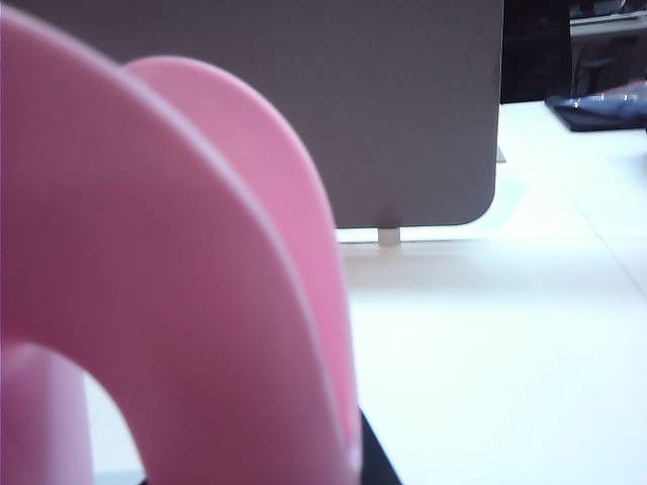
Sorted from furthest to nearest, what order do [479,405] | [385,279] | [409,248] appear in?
[409,248] > [385,279] > [479,405]

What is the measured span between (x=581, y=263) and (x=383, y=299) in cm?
17.9

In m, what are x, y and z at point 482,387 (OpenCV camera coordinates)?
(0.095, 0.091, 0.287)

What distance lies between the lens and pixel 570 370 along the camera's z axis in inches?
11.47

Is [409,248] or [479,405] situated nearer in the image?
[479,405]

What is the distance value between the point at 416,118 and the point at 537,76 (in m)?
2.207

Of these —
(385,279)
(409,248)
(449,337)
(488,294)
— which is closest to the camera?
(449,337)

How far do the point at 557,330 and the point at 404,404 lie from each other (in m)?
0.129

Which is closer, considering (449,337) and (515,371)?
(515,371)

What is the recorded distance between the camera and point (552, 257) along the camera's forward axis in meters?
0.422

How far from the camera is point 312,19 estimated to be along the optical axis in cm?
38.3

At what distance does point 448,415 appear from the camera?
27.0cm

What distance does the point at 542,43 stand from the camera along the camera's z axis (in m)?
2.202

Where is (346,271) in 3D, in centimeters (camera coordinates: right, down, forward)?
(1.6, 2.9, 44.5)

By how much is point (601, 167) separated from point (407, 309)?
0.420m

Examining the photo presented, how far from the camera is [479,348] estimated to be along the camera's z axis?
1.050 feet

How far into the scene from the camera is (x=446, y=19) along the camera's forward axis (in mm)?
368

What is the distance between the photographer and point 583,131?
0.789m

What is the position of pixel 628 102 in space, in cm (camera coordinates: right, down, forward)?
(50.8, -23.6, 78.3)

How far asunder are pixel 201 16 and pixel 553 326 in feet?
1.239

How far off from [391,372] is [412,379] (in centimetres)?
1.5

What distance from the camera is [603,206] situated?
0.508 meters

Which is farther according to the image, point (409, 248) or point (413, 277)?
point (409, 248)
